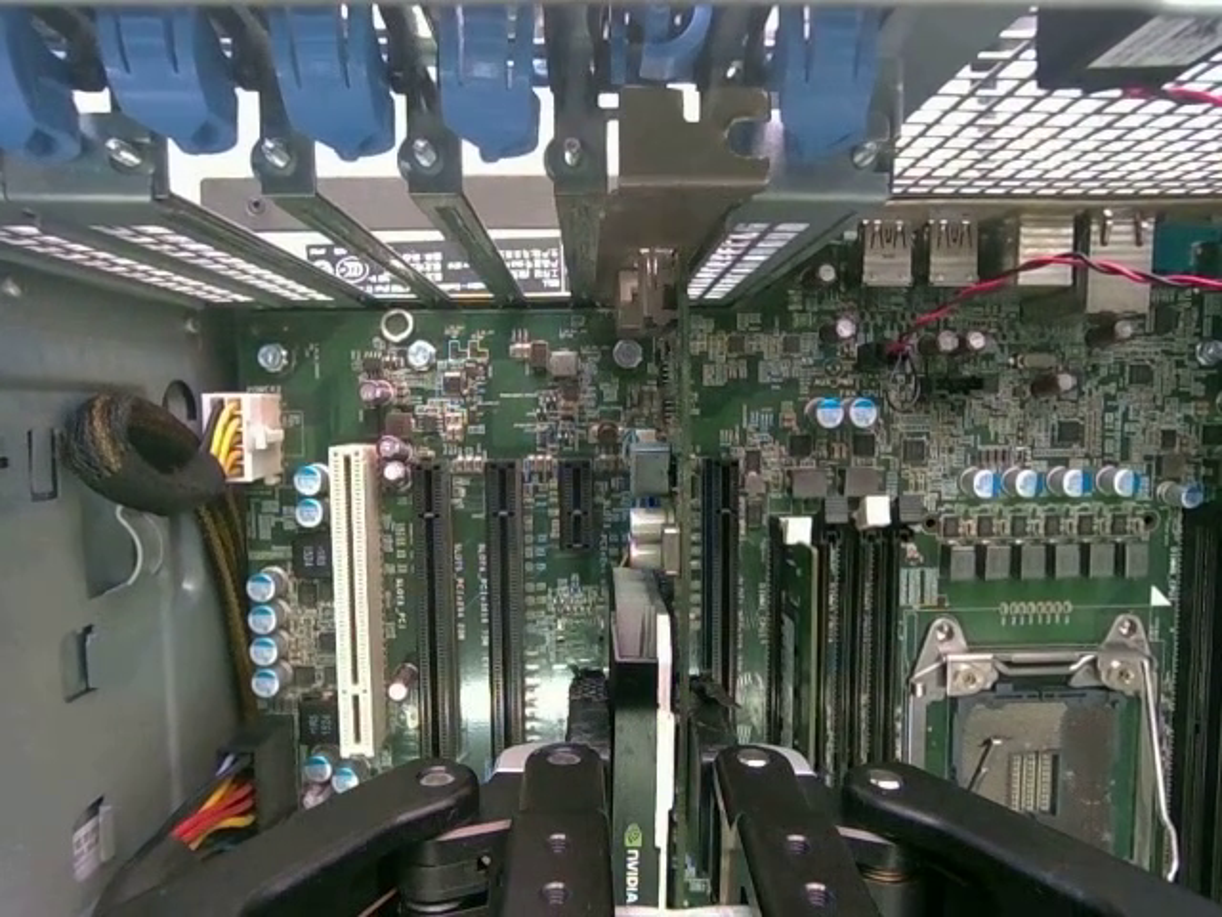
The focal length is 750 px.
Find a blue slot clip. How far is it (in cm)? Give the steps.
Location: (487, 86)
Edges: (437, 84), (532, 80)
Size in the image = √((532 - 437)² + (84 - 80)²) = 95 px
Real size ≈ 1.1 cm
Distance from the camera = focal length × real size / size in the image = 750 × 1.1 / 95 = 8.7 cm
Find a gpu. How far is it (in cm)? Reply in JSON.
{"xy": [638, 696], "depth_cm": 12.5}
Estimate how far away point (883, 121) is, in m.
0.103
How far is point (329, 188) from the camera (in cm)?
10.7
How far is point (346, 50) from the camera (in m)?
0.088
